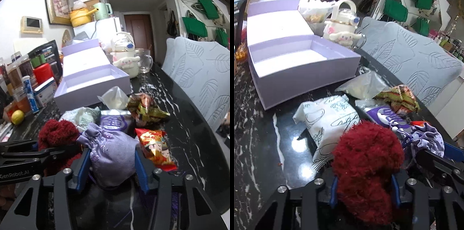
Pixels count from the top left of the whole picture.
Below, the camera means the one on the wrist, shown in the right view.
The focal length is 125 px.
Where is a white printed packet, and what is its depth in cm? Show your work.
Location: (328, 118)
Opposite edges: (310, 136), (359, 116)
Apparent size = sqrt((359 - 310)**2 + (136 - 116)**2) = 53 px
True size ~ 5.2 cm
Depth = focal length * true size / apparent size = 125 * 5.2 / 53 = 12.3 cm
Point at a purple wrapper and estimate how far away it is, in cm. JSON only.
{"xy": [389, 116], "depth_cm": 17.5}
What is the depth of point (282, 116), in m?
0.157
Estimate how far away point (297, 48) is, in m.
0.300
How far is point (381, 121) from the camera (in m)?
0.167
